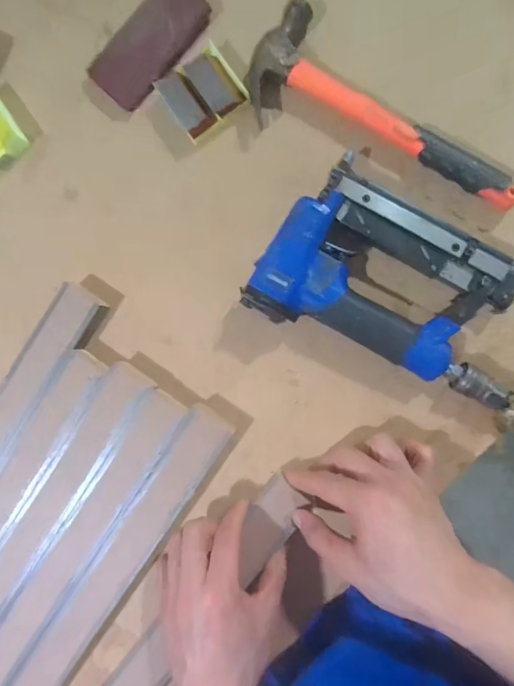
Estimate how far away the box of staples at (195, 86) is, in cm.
36.6
